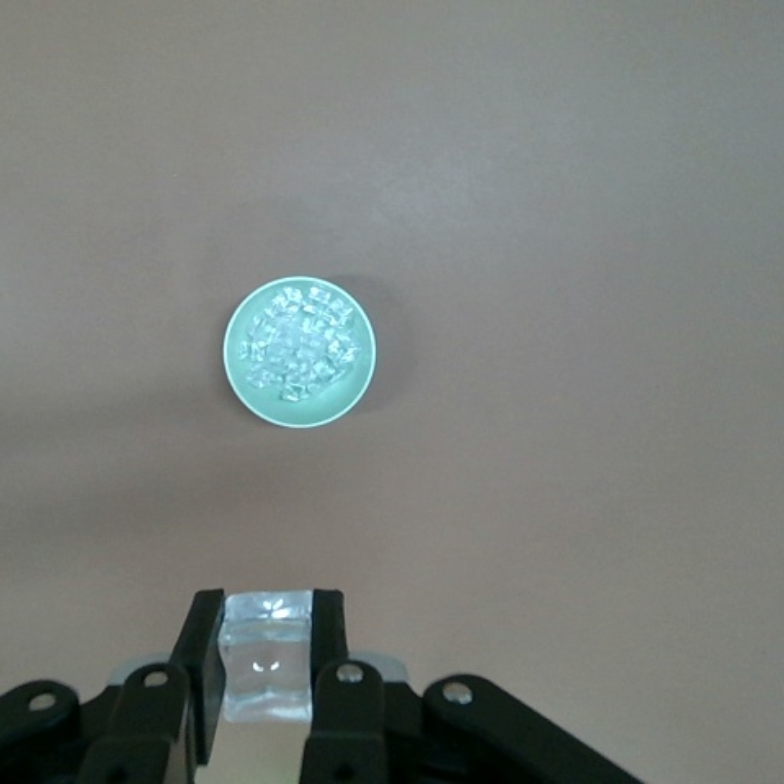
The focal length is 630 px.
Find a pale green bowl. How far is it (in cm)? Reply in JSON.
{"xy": [332, 404], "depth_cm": 58.6}
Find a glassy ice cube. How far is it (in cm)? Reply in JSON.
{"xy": [263, 637], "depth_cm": 14.0}
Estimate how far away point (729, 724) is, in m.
0.68
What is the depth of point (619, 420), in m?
0.62
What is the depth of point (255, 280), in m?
0.60
